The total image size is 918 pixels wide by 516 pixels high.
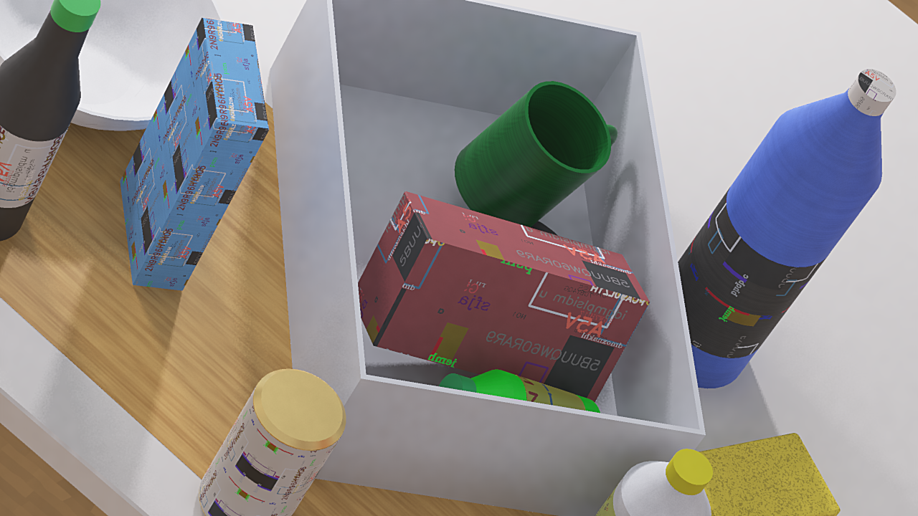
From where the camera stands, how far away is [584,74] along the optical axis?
2.788m

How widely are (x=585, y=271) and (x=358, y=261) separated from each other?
182 millimetres

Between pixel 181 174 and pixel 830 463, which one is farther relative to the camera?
pixel 830 463

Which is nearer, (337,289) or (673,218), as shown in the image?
(337,289)

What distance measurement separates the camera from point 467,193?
2.690 m

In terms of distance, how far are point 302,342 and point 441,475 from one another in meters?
0.140

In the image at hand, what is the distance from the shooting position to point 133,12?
2720mm

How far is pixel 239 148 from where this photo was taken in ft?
8.089

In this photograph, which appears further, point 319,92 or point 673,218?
point 673,218

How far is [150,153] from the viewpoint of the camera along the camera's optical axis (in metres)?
2.567

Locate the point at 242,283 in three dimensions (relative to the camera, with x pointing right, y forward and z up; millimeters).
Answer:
(-158, 2613, -19)

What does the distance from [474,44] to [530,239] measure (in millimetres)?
218

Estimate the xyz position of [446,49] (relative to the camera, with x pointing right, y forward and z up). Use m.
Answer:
(-0.010, 2.751, 0.160)

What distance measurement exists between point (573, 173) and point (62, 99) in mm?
407

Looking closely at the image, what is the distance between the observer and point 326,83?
2.619 m

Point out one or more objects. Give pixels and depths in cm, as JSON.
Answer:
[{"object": "bottle", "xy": [780, 223], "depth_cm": 258.6}, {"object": "box", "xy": [498, 297], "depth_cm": 256.0}]

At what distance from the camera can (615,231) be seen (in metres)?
2.732

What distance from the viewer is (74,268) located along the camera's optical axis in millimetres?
2562
